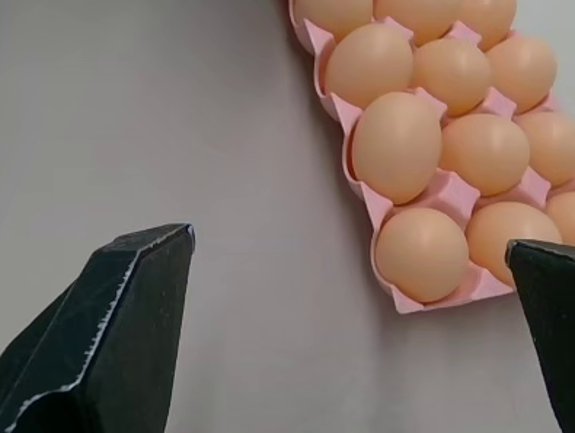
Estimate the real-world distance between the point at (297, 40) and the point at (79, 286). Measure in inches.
11 inches.
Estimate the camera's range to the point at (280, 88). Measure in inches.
12 inches.
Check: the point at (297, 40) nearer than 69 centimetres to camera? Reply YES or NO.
YES.
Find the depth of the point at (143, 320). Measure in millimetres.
74 millimetres.
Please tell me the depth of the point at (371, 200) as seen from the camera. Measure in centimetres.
24 centimetres.
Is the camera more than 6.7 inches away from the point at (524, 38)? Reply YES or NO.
YES.
